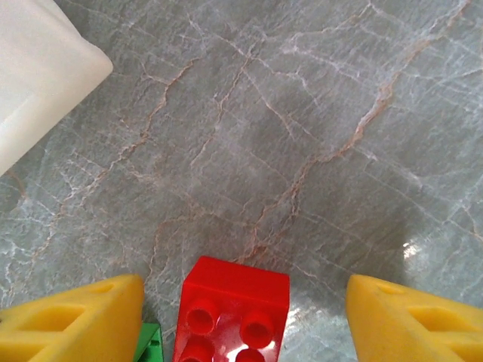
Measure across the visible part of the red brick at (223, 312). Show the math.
True size ≈ 3.1 cm
Edges: (180, 307), (285, 321)
Apparent size = √((285 − 180)² + (321 − 307)²) = 106 px
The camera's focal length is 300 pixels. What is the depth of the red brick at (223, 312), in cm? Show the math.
Depth = focal length × true size ÷ apparent size = 300 × 3.1 ÷ 106 = 8.8 cm
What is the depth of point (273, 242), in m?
0.100
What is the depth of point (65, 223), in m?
0.110
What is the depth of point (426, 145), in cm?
8.8
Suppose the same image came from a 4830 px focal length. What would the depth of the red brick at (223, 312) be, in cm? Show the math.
Depth = focal length × true size ÷ apparent size = 4830 × 3.1 ÷ 106 = 141.3 cm
